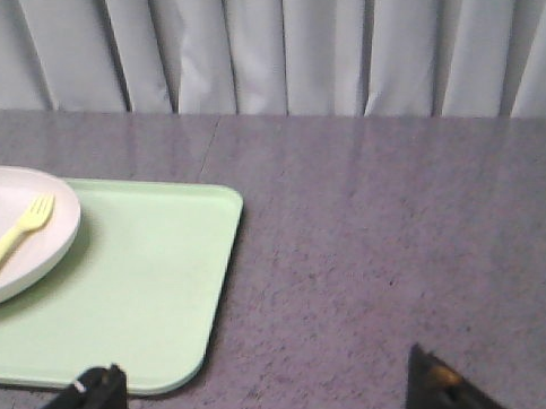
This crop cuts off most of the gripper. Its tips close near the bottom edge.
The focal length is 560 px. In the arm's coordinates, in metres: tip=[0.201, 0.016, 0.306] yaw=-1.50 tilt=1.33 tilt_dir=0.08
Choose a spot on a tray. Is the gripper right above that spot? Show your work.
Tray: pixel (148, 276)
Spot straight below the gripper: below the image
Gap right in the image ≈ -0.100 m
Gap up in the image ≈ 0.291 m
Image right, in the arm's axes = (cos(yaw), sin(yaw)) = (cos(-1.50), sin(-1.50)) = (0.071, -0.997)
Image up, in the arm's axes = (-sin(yaw), cos(yaw)) = (0.997, 0.071)
Move = gap right × image right + gap up × image up = -0.100 × (0.071, -0.997) + 0.291 × (0.997, 0.071) = (0.283, 0.120) m
New position = tip + move = (0.201, 0.016) + (0.283, 0.120) = (0.484, 0.136) m
Length of the move = √(0.283² + 0.120²) = 0.307 m
Lined up (within 0.02 m)? 0.307 ≥ 0.02, so no
